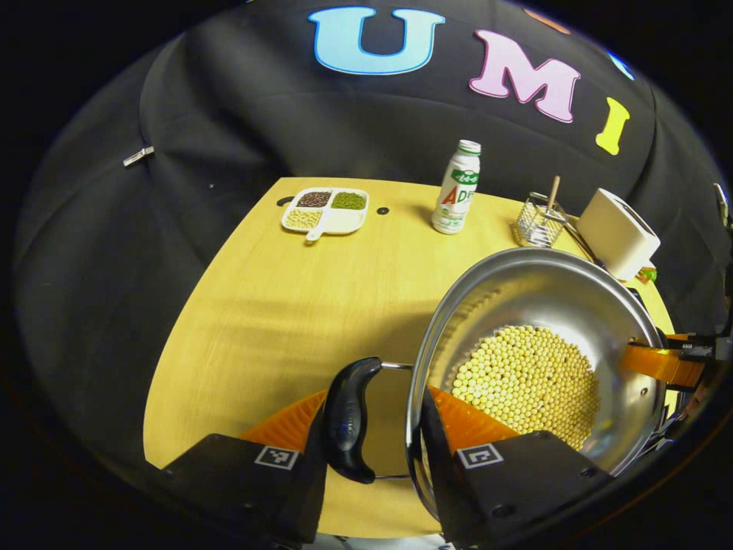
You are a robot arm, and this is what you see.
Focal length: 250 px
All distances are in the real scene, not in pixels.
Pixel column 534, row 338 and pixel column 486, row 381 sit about 7.6 centimetres from each other.
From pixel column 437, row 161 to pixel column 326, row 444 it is 70.0 centimetres.
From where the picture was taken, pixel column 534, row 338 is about 18.9 centimetres away.
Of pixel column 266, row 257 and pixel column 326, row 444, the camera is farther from pixel column 266, row 257.
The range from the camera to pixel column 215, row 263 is 36.5 centimetres.
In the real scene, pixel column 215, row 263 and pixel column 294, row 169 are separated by 39.3 centimetres, point to point.
